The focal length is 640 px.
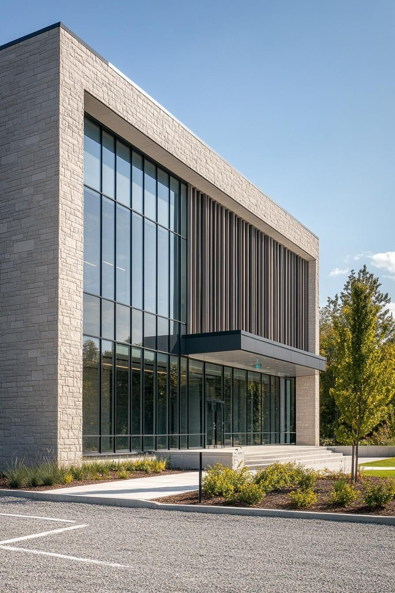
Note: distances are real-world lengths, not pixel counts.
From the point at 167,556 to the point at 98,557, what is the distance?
874mm

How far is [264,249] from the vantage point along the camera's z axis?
34938 millimetres

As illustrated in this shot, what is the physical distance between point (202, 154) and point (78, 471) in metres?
15.4

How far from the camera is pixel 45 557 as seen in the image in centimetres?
812

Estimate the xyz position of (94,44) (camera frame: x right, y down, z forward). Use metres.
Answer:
(-3.46, -8.44, 21.42)

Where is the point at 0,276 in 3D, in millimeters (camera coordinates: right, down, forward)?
(-6196, -618, 20125)

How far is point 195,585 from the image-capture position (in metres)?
6.82

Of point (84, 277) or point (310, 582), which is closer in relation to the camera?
point (310, 582)

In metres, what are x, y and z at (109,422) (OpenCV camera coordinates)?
(-2.97, 4.26, 21.62)

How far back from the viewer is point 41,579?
6992 millimetres

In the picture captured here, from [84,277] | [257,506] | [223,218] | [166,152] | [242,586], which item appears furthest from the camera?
[223,218]

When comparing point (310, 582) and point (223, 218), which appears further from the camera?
point (223, 218)

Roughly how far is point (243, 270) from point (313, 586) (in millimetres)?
25565

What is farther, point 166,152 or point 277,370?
point 277,370

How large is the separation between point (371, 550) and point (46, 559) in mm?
4315

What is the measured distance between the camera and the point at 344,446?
117ft

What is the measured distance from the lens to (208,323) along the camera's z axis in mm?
28703

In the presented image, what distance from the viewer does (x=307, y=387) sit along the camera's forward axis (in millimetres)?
38562

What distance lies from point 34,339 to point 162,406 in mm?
7627

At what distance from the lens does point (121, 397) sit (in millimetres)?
22453

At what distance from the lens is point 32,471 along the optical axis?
1689 cm

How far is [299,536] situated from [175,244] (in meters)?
18.4

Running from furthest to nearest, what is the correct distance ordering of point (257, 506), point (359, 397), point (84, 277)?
point (84, 277)
point (359, 397)
point (257, 506)
